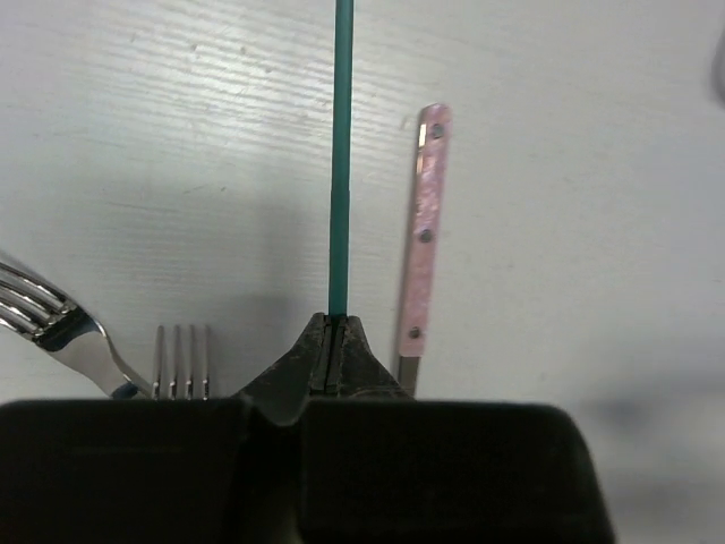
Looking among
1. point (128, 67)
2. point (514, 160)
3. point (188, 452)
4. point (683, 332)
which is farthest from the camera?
point (683, 332)

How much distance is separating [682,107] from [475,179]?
12.2 cm

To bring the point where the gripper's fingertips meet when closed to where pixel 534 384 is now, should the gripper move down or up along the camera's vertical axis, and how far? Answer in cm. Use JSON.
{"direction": "down", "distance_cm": 4.4}

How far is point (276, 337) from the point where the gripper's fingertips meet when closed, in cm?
6.4

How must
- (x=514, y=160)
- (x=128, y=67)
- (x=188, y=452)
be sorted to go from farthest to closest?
(x=514, y=160), (x=128, y=67), (x=188, y=452)

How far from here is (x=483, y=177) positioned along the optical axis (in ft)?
0.690

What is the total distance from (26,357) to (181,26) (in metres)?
0.147

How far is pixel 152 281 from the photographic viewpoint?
0.612ft

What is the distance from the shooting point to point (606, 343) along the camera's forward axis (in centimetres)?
25.3

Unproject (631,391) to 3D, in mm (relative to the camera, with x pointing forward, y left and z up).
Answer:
(267, -168, -70)

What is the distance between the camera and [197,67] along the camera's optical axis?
171 mm

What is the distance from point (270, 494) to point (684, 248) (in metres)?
0.283

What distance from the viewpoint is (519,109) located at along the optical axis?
0.678 feet

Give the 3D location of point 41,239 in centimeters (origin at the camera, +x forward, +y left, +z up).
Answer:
(17.3, 12.3, 1.4)

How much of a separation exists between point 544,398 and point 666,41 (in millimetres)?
194

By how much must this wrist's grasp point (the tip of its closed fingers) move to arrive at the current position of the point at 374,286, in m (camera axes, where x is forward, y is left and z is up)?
(0.061, -0.015, 0.012)

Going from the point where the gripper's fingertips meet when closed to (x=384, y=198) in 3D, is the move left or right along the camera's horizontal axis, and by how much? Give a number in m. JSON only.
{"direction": "right", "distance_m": 0.019}

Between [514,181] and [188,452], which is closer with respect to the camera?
[188,452]

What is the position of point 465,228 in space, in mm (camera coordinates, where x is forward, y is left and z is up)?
(215, -54, 23)

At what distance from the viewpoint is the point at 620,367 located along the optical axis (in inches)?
10.24

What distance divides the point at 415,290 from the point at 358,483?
0.177 metres

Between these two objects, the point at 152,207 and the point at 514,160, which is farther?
the point at 514,160

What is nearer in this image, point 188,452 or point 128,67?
point 188,452

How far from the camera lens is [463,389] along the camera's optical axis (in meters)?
0.237

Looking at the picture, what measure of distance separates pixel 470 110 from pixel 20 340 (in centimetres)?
21.6

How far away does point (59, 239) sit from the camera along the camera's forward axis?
0.572ft

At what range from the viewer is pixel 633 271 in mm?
246
